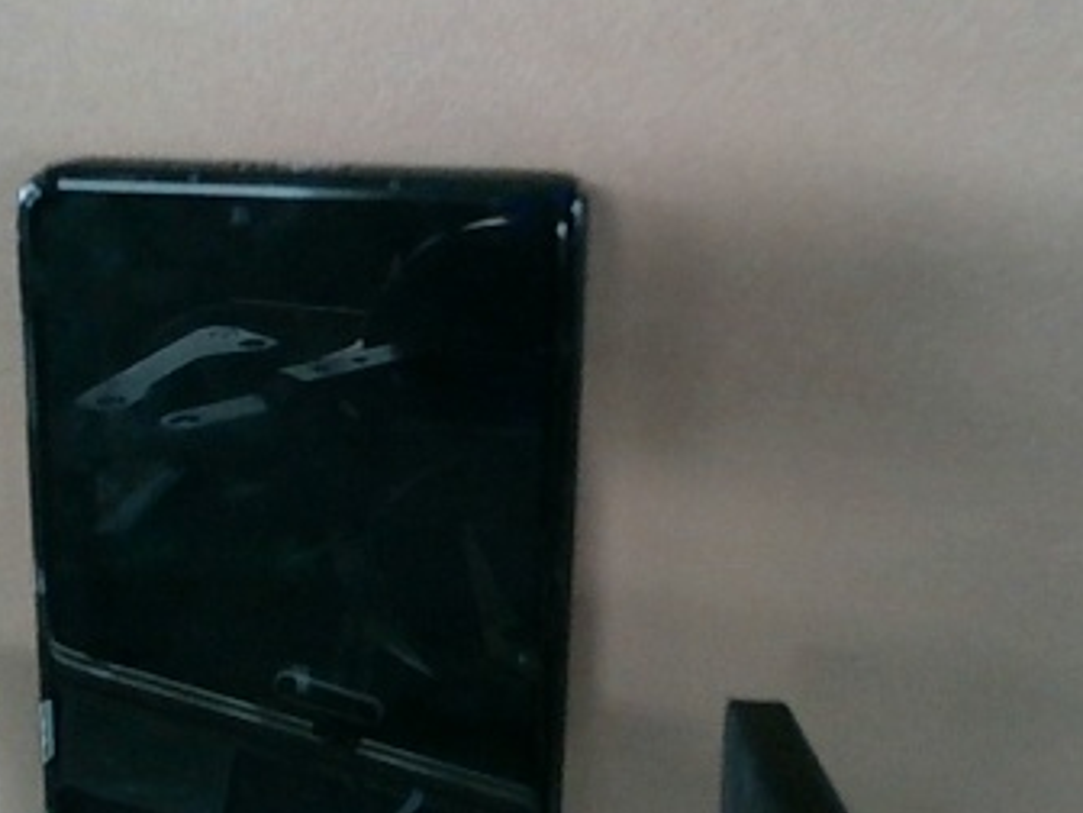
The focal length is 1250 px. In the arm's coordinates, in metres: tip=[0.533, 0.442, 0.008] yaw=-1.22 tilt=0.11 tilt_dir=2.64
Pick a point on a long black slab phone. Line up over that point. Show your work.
Long black slab phone: pixel (298, 592)
Spot straight below the gripper: (370, 718)
Error right in the picture: about -0.010 m
Error up in the picture: about 0.017 m
Picture right, in the arm's axes = (cos(yaw), sin(yaw)) = (cos(-1.22), sin(-1.22)) = (0.344, -0.939)
Picture up, in the arm's axes = (-sin(yaw), cos(yaw)) = (0.939, 0.344)
Move = error right * picture right + error up * picture up = -0.010 * (0.344, -0.939) + 0.017 * (0.939, 0.344) = (0.013, 0.015) m
Goal = tip + move = (0.533, 0.442) + (0.013, 0.015) = (0.546, 0.457) m
Length of the move = sqrt(0.013^2 + 0.015^2) = 0.01985 m
Lined up before the move (within 0.02 m)? 0.01985 < 0.02, so yes
